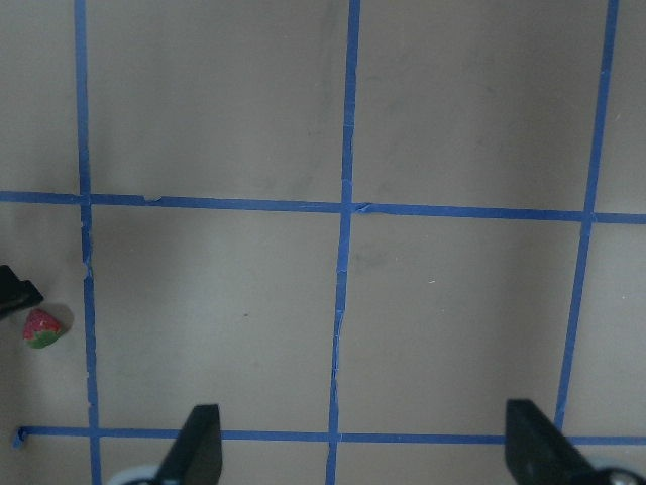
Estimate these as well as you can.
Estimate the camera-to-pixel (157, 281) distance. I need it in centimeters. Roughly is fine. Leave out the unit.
45
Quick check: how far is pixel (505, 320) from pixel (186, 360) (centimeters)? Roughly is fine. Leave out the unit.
32
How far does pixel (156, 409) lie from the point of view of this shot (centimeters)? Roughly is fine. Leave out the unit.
47
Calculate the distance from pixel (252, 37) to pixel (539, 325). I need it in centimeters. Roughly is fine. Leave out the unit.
39
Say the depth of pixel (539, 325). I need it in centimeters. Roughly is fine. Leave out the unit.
47
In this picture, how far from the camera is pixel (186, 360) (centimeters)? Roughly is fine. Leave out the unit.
47
